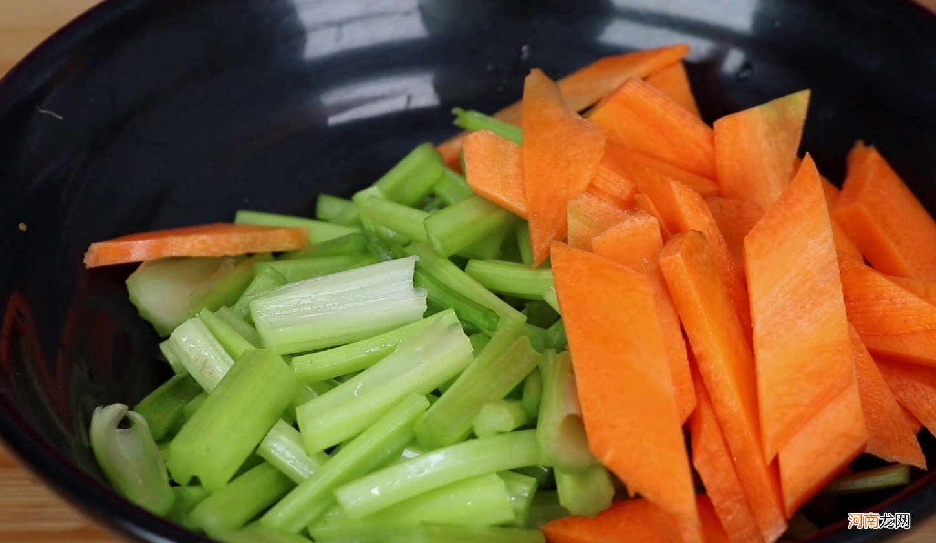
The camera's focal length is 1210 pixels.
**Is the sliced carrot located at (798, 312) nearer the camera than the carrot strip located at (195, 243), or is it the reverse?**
sliced carrot

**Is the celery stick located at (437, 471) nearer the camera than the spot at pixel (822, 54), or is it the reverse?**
celery stick located at (437, 471)

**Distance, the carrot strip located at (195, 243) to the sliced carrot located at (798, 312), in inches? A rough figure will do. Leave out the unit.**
5

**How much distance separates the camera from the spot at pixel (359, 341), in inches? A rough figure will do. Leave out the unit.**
9

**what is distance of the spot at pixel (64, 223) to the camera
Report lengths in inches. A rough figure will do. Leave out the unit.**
10

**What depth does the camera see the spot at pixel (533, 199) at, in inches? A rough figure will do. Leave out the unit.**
9

